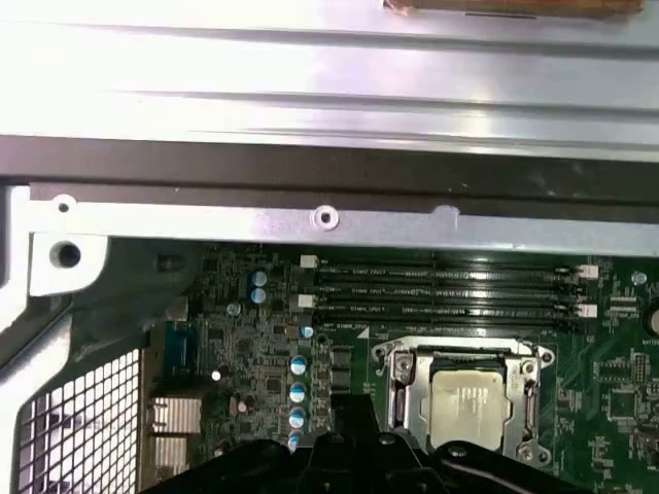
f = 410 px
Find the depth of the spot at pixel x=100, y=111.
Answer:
24.8 cm.
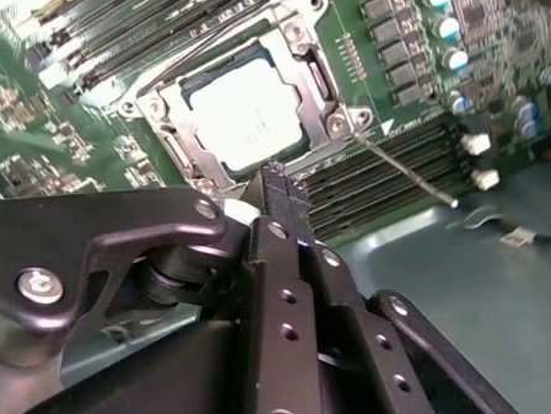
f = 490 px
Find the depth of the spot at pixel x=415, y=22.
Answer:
21.4 cm.
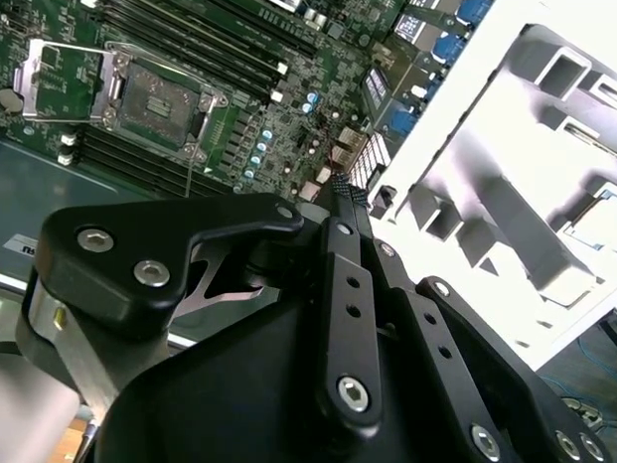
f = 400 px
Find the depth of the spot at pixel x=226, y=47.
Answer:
30.3 cm.
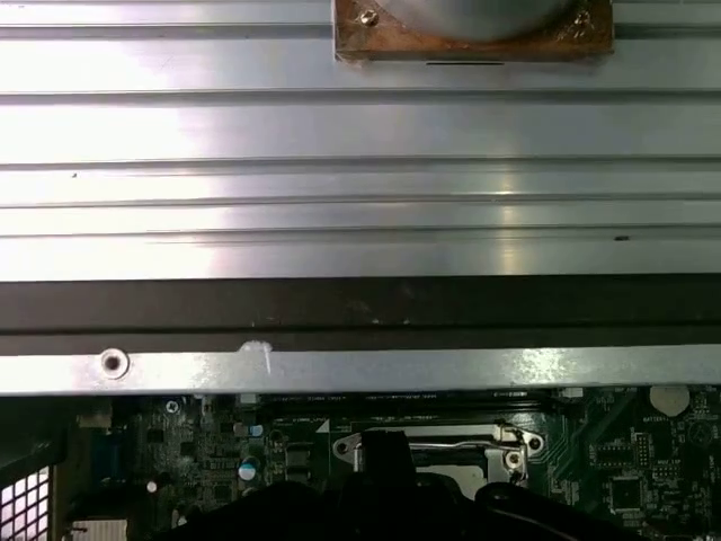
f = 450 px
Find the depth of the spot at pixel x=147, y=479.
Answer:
21.3 cm.
